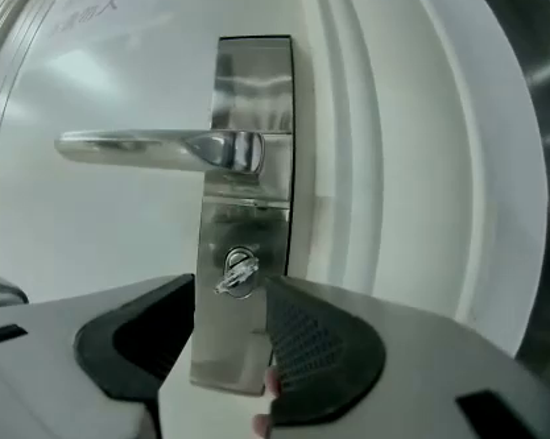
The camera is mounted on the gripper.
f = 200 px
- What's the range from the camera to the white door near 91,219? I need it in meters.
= 0.158
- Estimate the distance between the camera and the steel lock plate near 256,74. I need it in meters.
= 0.149
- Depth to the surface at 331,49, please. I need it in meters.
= 0.147
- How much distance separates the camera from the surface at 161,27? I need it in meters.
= 0.149
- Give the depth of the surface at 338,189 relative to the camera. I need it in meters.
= 0.161
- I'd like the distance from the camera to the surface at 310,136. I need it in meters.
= 0.162
